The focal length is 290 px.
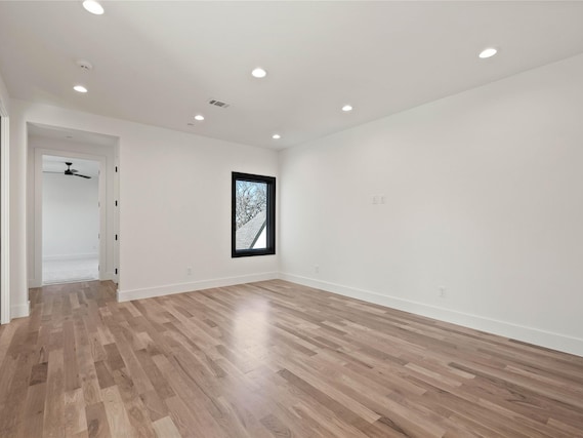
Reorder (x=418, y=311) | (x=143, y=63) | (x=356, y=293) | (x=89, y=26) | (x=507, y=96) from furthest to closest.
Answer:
(x=356, y=293) → (x=418, y=311) → (x=507, y=96) → (x=143, y=63) → (x=89, y=26)

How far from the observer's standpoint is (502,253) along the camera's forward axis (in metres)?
3.25

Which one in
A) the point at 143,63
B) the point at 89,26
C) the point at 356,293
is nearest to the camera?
the point at 89,26

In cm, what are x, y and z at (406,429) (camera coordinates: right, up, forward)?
(67, -124, 173)

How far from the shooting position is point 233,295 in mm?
4703

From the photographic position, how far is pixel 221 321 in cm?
348

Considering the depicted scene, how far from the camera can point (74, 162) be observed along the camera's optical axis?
24.2 ft

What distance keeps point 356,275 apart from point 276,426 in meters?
3.24

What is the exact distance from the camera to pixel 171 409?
1.82 metres

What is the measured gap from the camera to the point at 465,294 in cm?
352

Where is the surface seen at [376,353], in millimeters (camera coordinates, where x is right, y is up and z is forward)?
(790, -1258, 2736)

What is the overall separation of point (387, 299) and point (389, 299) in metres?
0.03

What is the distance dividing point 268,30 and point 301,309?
3309 mm

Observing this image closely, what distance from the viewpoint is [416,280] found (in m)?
3.97

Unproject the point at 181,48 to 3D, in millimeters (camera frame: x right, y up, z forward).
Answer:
(-979, 1512, 2502)

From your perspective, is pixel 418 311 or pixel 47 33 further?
pixel 418 311

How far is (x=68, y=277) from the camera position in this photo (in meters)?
5.95

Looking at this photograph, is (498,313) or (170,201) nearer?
(498,313)

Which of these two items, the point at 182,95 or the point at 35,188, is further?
the point at 35,188

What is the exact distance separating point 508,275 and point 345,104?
108 inches

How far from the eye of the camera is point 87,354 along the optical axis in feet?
8.34

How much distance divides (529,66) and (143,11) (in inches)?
141

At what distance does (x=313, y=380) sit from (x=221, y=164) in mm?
4217
